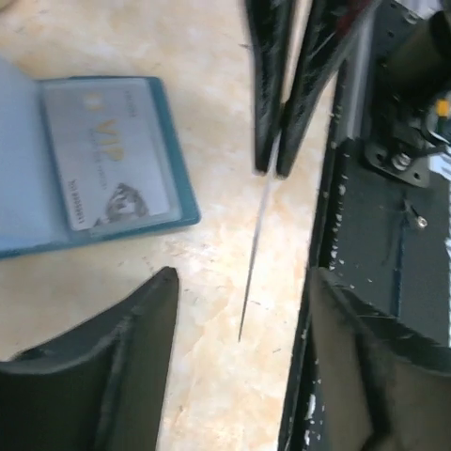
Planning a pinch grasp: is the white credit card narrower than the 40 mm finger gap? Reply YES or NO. NO
